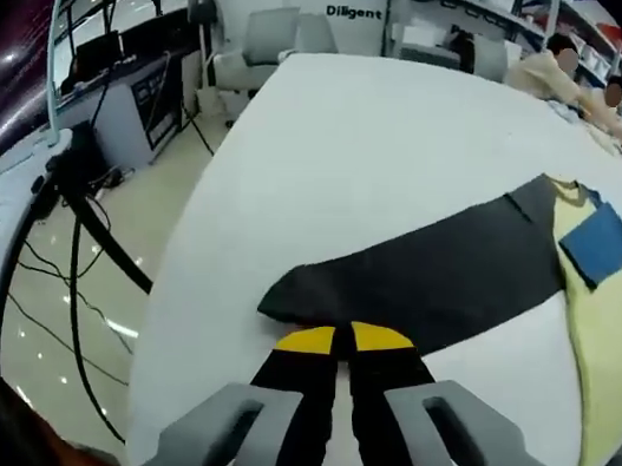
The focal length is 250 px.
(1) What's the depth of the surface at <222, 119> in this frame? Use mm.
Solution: About 2052mm
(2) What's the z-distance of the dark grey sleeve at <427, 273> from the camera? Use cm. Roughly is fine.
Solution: About 19cm
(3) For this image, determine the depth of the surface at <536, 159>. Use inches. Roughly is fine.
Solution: About 12in
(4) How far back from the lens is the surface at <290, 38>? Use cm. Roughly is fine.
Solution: About 141cm
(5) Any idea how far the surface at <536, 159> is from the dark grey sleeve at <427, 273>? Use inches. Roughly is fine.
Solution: About 15in
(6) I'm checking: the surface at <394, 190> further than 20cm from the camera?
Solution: Yes
